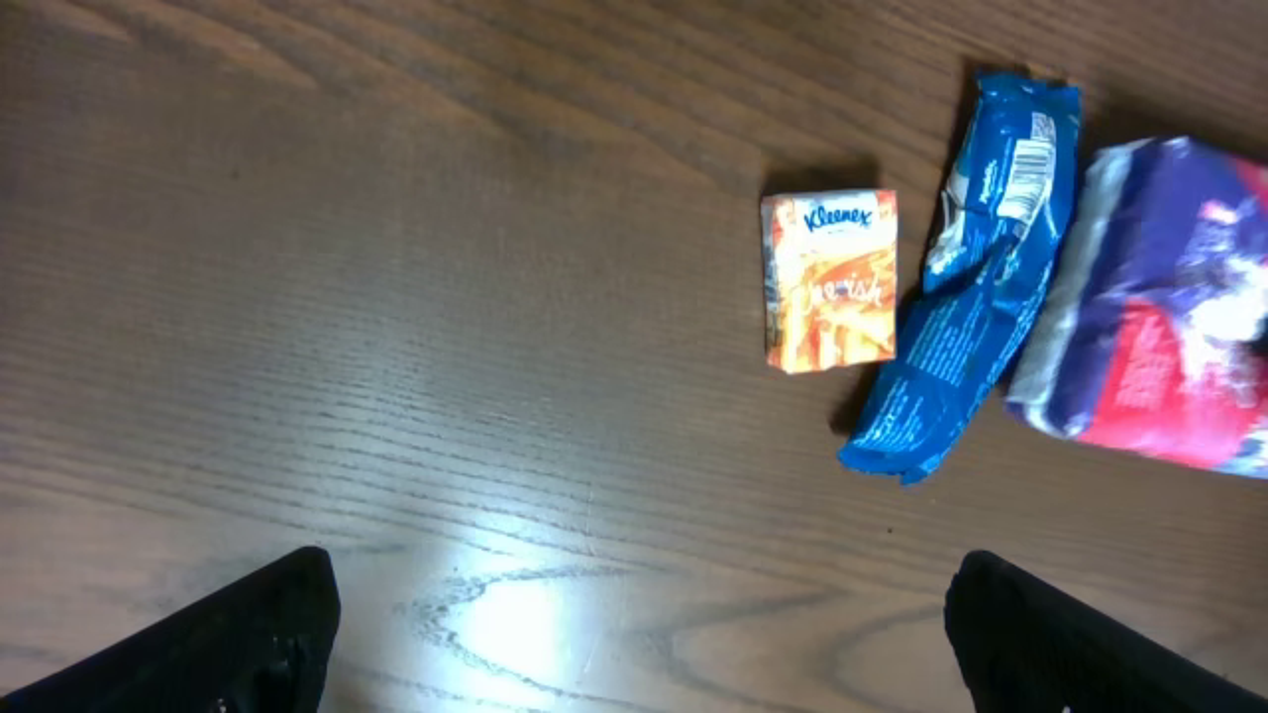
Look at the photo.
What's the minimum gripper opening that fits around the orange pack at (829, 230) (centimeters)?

5.5

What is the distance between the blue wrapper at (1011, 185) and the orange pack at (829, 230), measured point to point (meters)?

0.083

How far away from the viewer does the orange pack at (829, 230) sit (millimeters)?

259

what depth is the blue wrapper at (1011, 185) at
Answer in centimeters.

26.8

